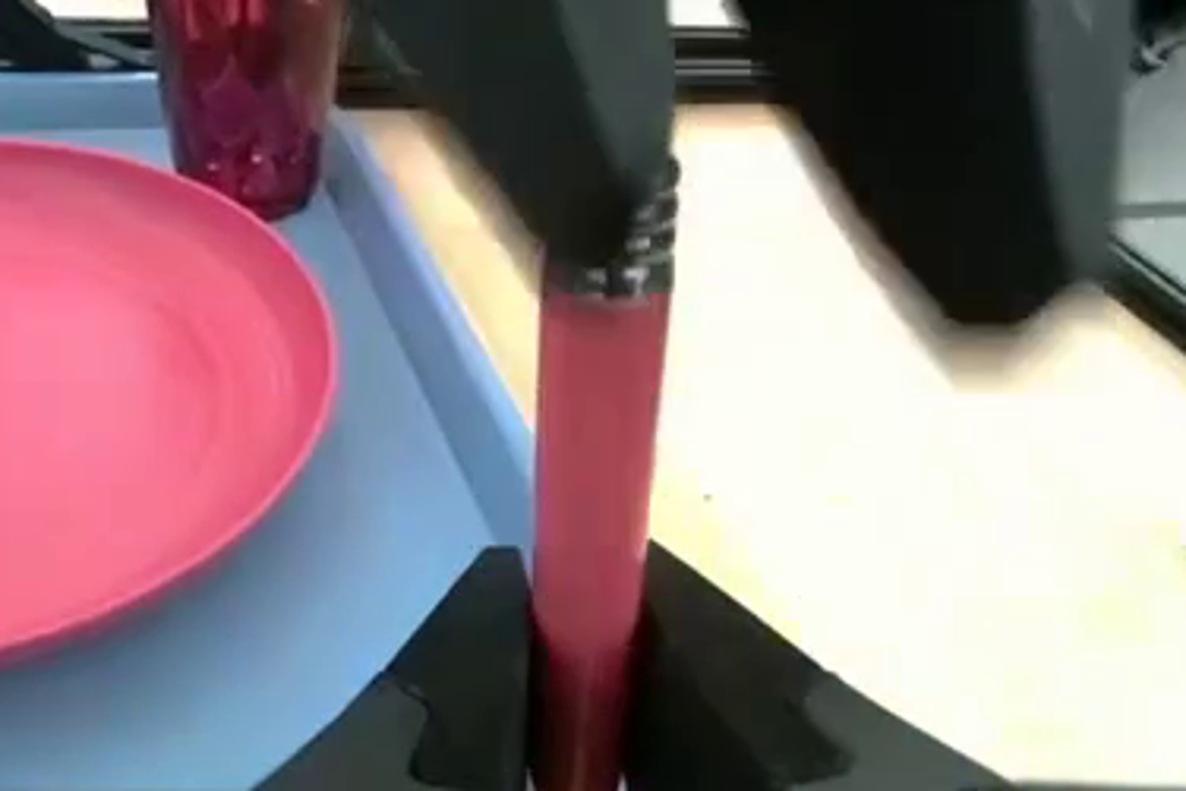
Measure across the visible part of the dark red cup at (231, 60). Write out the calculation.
Actual size ≈ 7.2 cm
Opposite edges: (160, 71), (338, 46)
Apparent size = √((338 - 160)² + (71 - 46)²) = 180 px
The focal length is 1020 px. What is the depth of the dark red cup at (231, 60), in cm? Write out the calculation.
Depth = focal length · actual size / apparent size = 1020 · 7.2 / 180 = 40.8 cm
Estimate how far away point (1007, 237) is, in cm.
6.4
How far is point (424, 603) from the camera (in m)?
0.310
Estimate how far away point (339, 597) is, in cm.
30.7
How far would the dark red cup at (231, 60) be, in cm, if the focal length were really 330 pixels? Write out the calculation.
Depth = focal length · actual size / apparent size = 330 · 7.2 / 180 = 13.2 cm
